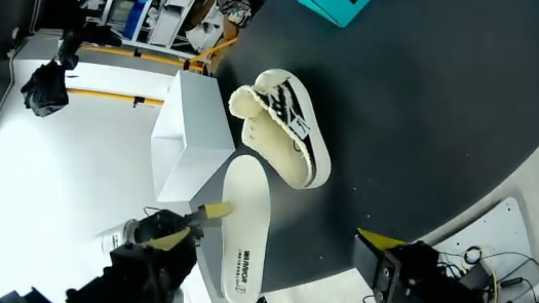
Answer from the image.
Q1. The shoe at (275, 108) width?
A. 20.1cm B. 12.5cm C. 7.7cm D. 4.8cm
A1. B.

